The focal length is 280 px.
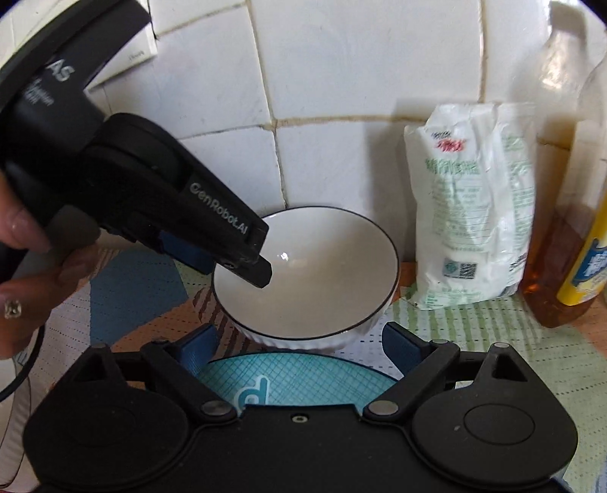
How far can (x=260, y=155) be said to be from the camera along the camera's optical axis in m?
0.209

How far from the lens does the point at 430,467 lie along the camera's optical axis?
38 millimetres

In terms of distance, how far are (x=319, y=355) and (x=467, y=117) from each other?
0.551ft

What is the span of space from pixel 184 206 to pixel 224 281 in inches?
3.73

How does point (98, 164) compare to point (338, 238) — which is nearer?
point (98, 164)

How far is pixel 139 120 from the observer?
0.075m

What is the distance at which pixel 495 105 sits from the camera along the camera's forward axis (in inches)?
5.26

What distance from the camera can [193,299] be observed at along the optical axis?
245mm

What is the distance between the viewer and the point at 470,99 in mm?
142

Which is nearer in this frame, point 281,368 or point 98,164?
point 98,164

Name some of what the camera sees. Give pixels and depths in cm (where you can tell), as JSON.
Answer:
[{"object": "patterned mat", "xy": [493, 334], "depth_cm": 17.6}, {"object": "oil bottle", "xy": [577, 228]}, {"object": "white packet", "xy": [474, 205], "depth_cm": 14.6}, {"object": "white bowl", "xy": [307, 273], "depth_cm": 21.3}, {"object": "white tiled wall", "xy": [342, 95], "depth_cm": 16.5}, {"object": "teal plate", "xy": [304, 379], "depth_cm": 13.9}]

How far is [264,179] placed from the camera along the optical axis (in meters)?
0.224

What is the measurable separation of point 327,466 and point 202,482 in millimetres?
23

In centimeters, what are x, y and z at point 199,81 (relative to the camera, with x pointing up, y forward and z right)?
(13.4, 17.0, -7.4)

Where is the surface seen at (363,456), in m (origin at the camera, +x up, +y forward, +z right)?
(-0.037, 0.043, 0.012)

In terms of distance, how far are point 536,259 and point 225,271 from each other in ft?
0.823

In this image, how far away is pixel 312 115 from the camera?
180mm

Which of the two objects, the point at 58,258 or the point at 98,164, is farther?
the point at 58,258
